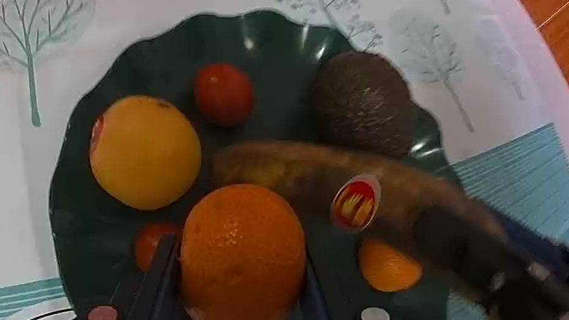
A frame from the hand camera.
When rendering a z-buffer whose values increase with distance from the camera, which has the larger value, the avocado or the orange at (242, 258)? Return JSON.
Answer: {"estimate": "the avocado"}
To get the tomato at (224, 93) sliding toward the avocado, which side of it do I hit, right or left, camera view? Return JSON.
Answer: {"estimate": "left"}
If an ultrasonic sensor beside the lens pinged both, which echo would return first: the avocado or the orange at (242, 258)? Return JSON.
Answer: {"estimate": "the orange"}
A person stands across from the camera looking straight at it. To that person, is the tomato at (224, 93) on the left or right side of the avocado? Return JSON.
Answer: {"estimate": "right"}
